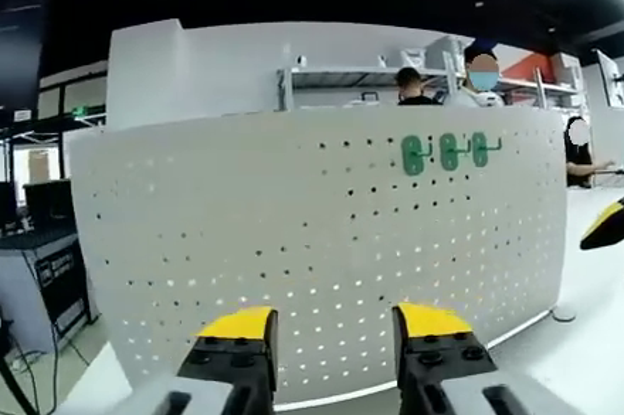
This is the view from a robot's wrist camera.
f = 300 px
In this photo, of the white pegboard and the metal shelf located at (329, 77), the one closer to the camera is the white pegboard.
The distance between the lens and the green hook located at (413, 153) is 13.1 inches.
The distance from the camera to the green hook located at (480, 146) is 14.0 inches.
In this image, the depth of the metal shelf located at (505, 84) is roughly 112.5 inches.
